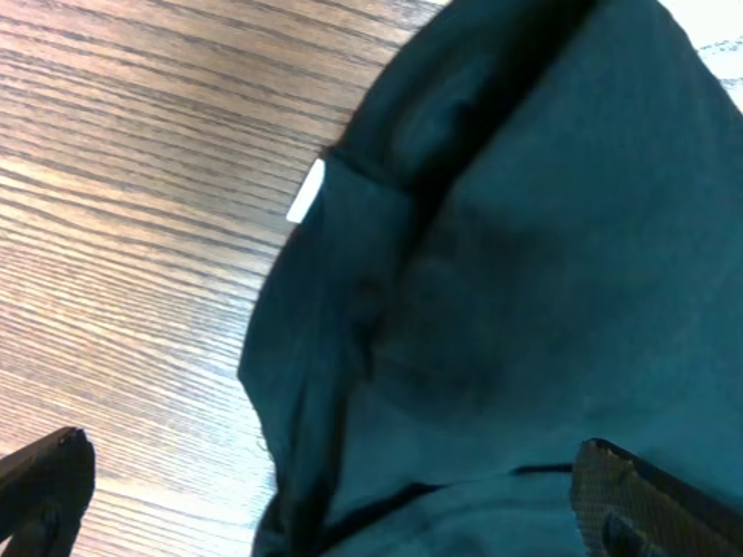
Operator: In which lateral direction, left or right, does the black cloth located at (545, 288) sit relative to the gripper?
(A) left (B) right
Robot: (B)
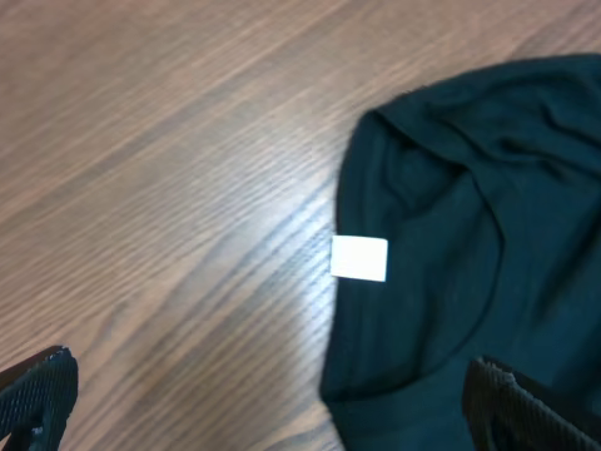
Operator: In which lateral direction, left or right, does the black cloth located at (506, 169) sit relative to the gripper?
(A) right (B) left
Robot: (A)
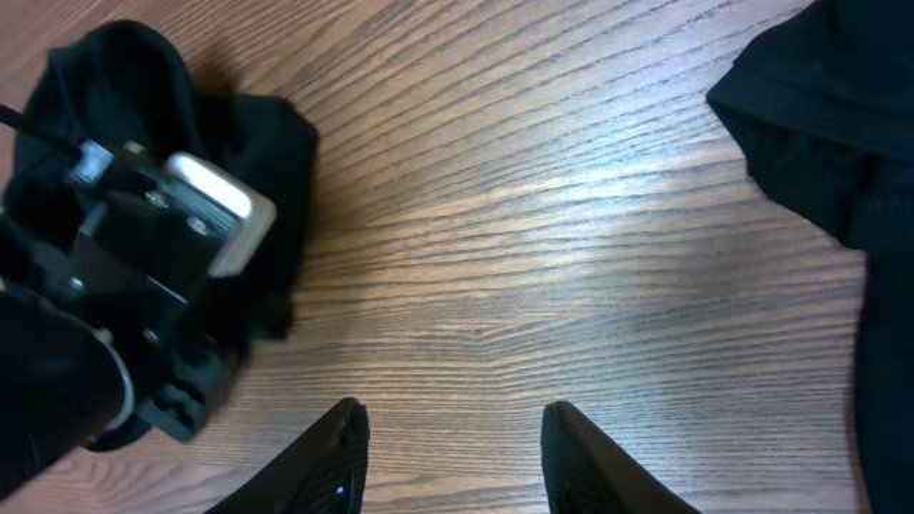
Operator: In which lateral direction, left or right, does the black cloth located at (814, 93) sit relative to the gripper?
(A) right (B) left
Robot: (A)
